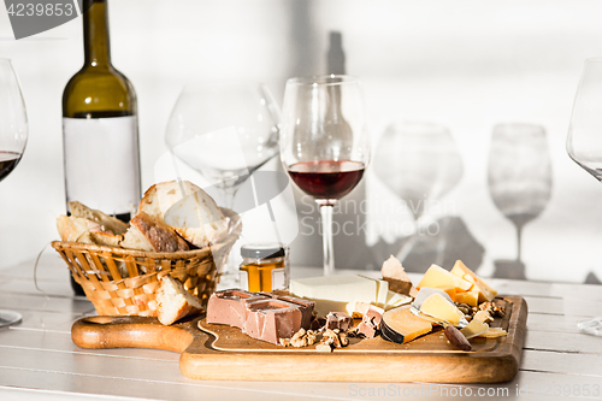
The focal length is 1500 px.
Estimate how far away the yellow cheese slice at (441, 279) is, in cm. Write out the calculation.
Opposite edges: (419, 281), (472, 284)
Actual size ≈ 4.9 cm
Size in the image = √((472 - 419)² + (284 - 281)²) = 53 px
Depth = focal length × actual size / size in the image = 1500 × 4.9 / 53 = 138.7 cm
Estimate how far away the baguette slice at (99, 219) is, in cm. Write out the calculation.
Opposite edges: (68, 205), (126, 230)
Actual size ≈ 6.0 cm
Size in the image = √((126 - 68)² + (230 - 205)²) = 63 px
Depth = focal length × actual size / size in the image = 1500 × 6.0 / 63 = 142.9 cm
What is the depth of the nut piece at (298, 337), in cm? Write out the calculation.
Opposite edges: (279, 340), (317, 334)
Actual size ≈ 3.3 cm
Size in the image = √((317 - 279)² + (340 - 334)²) = 38 px
Depth = focal length × actual size / size in the image = 1500 × 3.3 / 38 = 130.3 cm
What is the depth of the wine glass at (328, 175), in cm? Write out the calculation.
Opposite edges: (324, 75), (324, 274)
Actual size ≈ 18.9 cm
Size in the image = 274 - 75 = 199 px
Depth = focal length × actual size / size in the image = 1500 × 18.9 / 199 = 142.5 cm
